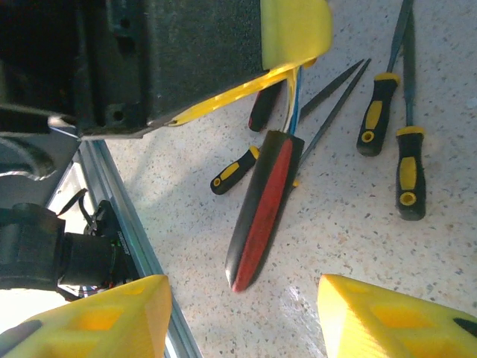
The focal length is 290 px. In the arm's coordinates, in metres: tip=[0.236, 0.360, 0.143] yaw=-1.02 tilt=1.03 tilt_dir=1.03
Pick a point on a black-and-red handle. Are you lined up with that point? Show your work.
Black-and-red handle: pixel (265, 208)
Going straight down, the gripper lands at: (367, 297)
Error right in the picture: about 0.004 m
Error up in the picture: about 0.029 m
Picture right, in the arm's axes = (cos(yaw), sin(yaw)) = (cos(-1.02), sin(-1.02)) = (0.523, -0.852)
Picture up, in the arm's axes = (-sin(yaw), cos(yaw)) = (0.852, 0.523)
Move = error right * picture right + error up * picture up = 0.004 * (0.523, -0.852) + 0.029 * (0.852, 0.523) = (0.027, 0.012) m
Goal = tip + move = (0.236, 0.360) + (0.027, 0.012) = (0.263, 0.372) m
Length of the move = sqrt(0.027^2 + 0.012^2) = 0.030 m
Lined up (within 0.02 m)? 0.030 >= 0.02, so no
